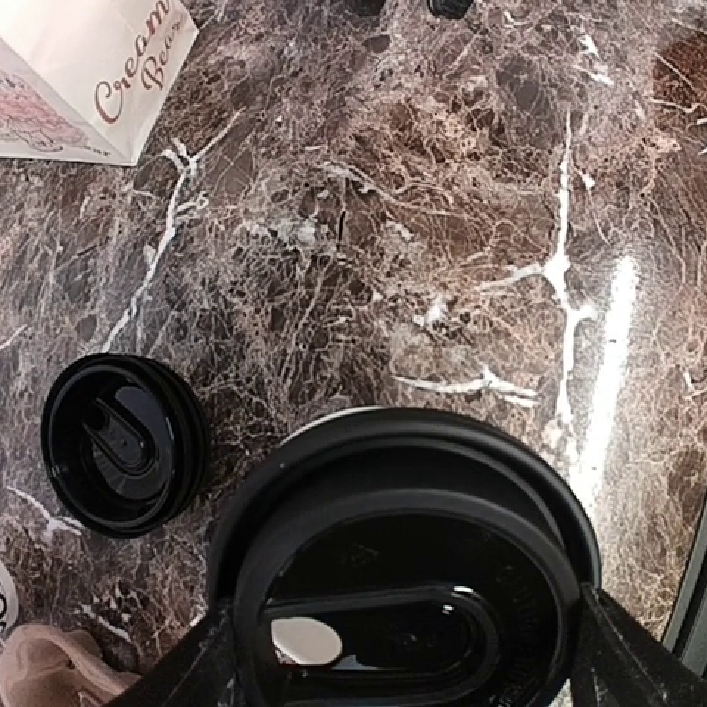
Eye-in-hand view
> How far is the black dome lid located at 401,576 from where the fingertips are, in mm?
16 millimetres
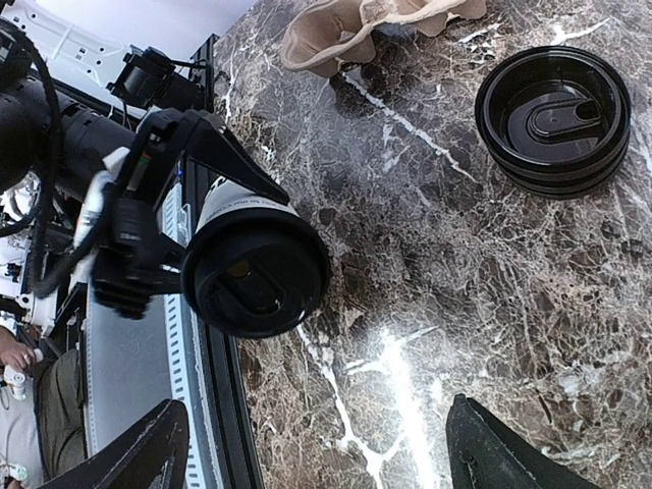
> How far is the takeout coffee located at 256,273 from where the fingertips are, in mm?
101 millimetres
